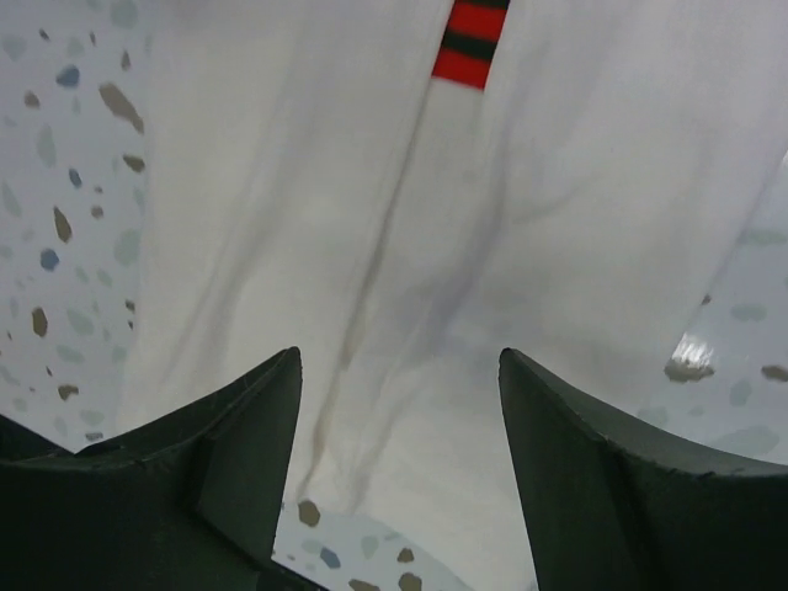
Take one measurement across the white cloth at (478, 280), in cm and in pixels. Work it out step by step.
True size ~ 26.3 cm
Endpoints: (143, 250), (697, 301)
Size in the image = sqrt((697 - 143)**2 + (301 - 250)**2) = 556 px
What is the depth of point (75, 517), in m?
0.051
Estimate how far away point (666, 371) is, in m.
0.198
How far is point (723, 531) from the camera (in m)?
0.051
